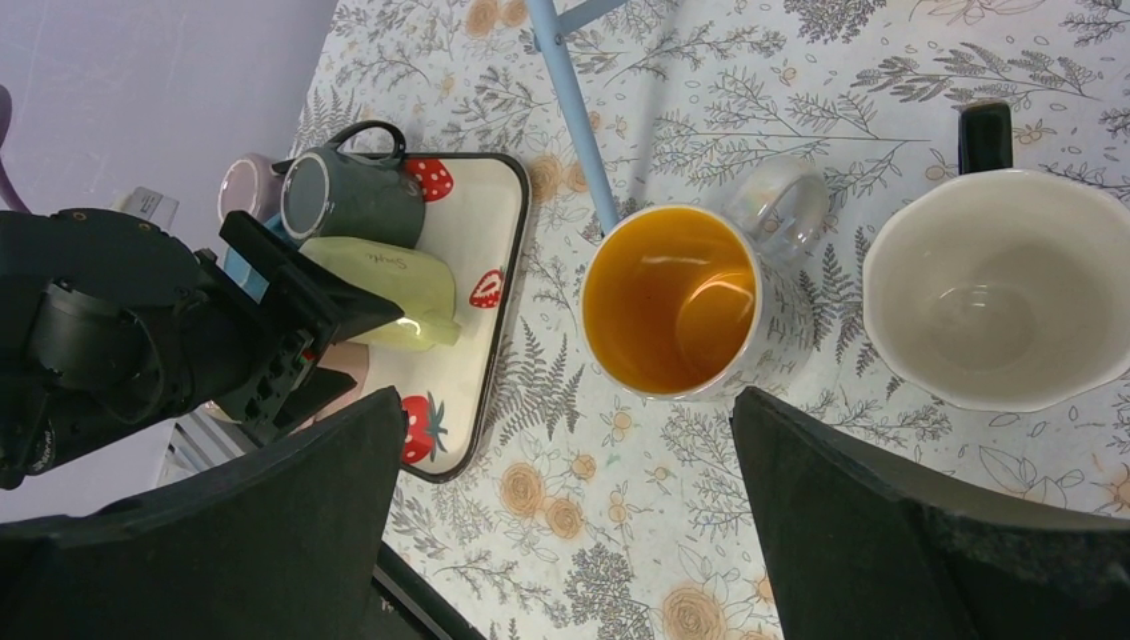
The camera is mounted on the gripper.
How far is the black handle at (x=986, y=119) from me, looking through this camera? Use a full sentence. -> Along the camera's viewing axis, the black handle at (x=986, y=119) is 0.209 m out.
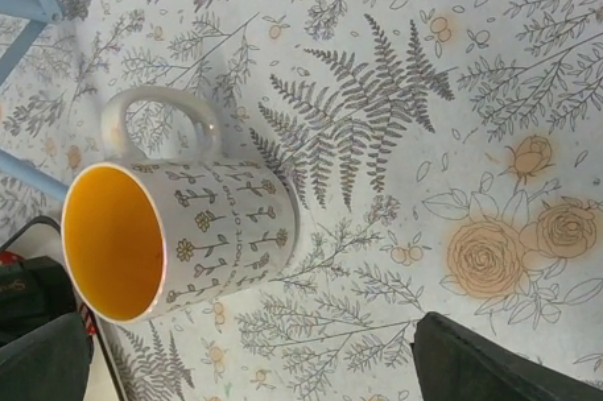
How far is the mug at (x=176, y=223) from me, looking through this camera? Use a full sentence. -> Along the camera's viewing axis, the mug at (x=176, y=223) is 0.282 m out.
